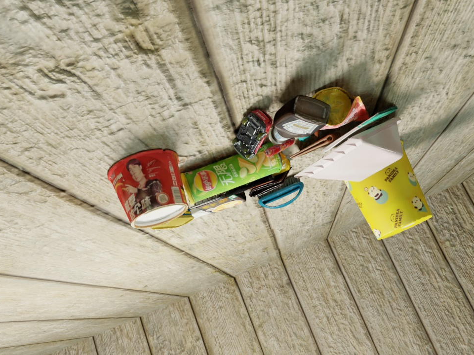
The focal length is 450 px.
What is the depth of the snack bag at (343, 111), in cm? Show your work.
Edge pixels: (320, 129), (368, 117)
True size parallel to the image plane ≈ 10.3 cm
Size in the image = √((368 − 320)² + (129 − 117)²) = 49 px
Distance from the camera = focal length × true size ÷ size in the image = 450 × 10.3 ÷ 49 = 94.6 cm
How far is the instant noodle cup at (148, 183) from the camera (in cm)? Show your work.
Edge pixels: (138, 151), (159, 224)
True size parallel to the image plane ≈ 14.2 cm
Size in the image = √((159 − 138)² + (224 − 151)²) = 76 px
Distance from the camera = focal length × true size ÷ size in the image = 450 × 14.2 ÷ 76 = 84.1 cm
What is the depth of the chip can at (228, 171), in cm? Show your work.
Edge pixels: (185, 192), (284, 154)
True size parallel to the image plane ≈ 23.0 cm
Size in the image = √((284 − 185)² + (192 − 154)²) = 106 px
Distance from the camera = focal length × true size ÷ size in the image = 450 × 23.0 ÷ 106 = 97.6 cm
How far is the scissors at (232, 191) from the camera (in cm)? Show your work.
Edge pixels: (190, 208), (273, 177)
True size parallel to the image plane ≈ 20.4 cm
Size in the image = √((273 − 190)² + (208 − 177)²) = 89 px
Distance from the camera = focal length × true size ÷ size in the image = 450 × 20.4 ÷ 89 = 103.1 cm
